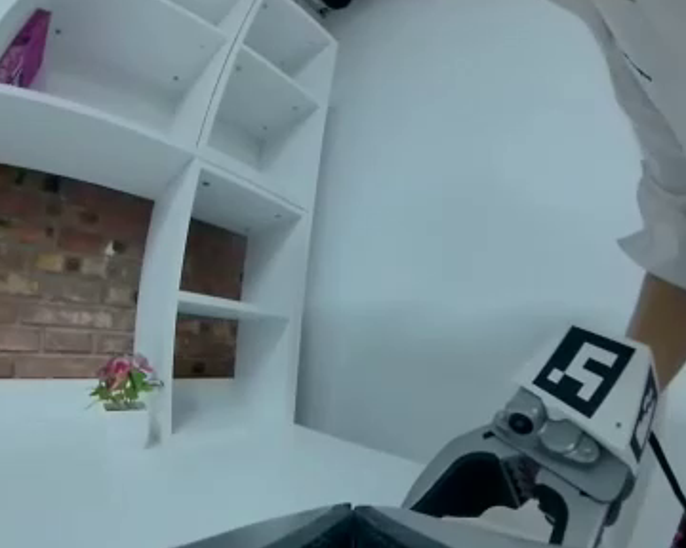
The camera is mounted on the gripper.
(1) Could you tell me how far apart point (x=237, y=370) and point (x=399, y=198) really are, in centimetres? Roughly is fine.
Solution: Approximately 67 cm.
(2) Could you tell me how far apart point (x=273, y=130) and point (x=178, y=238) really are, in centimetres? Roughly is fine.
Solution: Approximately 58 cm.
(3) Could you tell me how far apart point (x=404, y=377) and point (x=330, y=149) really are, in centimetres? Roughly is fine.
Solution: Approximately 84 cm.
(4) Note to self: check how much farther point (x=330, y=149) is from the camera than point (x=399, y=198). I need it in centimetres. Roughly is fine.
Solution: Approximately 24 cm.
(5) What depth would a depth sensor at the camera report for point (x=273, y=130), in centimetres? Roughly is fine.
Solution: Approximately 90 cm.
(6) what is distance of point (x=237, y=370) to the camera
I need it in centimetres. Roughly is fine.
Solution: Approximately 78 cm.
